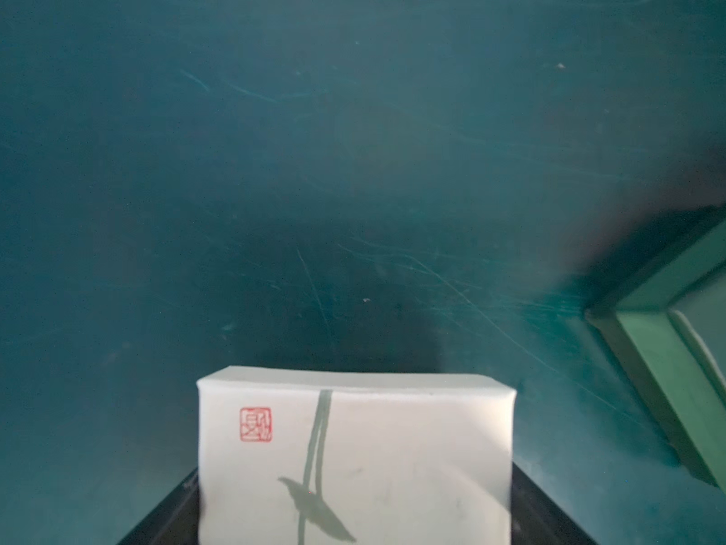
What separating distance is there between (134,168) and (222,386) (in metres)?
0.09

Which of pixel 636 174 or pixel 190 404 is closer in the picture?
pixel 190 404

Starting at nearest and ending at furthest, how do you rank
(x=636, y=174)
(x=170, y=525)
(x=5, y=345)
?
(x=170, y=525) → (x=5, y=345) → (x=636, y=174)

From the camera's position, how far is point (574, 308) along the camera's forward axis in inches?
5.13

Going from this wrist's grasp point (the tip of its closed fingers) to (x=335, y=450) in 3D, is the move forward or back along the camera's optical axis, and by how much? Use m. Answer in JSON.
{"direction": "back", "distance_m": 0.017}

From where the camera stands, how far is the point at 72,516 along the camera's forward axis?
4.14 inches

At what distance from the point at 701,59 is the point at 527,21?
0.08 metres

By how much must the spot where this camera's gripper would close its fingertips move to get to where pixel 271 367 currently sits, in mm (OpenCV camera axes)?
(-32, -20, 24)

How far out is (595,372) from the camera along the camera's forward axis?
0.13 m

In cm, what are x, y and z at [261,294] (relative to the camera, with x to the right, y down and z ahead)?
(-4.0, 0.9, 11.7)

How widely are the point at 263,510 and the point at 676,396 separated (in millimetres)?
140

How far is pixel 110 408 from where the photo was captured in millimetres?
109

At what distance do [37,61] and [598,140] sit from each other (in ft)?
0.74

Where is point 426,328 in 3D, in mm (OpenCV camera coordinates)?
(25, 22, 124)

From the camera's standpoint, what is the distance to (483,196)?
129 mm

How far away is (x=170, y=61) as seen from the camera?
0.12 metres

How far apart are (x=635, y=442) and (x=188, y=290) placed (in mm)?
193

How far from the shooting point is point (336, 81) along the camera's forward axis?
126mm

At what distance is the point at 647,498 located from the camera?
0.13 metres

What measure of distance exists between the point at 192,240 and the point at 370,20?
0.11 m

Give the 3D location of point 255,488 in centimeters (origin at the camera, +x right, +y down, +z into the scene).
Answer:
(-2.7, 5.1, 7.4)

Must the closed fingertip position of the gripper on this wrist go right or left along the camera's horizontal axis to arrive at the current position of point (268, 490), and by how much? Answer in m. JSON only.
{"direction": "left", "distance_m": 0.020}

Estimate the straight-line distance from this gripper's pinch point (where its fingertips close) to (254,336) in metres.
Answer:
0.06

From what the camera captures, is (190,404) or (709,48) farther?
(709,48)

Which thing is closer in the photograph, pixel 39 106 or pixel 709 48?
pixel 39 106

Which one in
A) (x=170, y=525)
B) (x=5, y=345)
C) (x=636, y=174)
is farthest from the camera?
(x=636, y=174)

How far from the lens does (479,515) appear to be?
0.08 metres
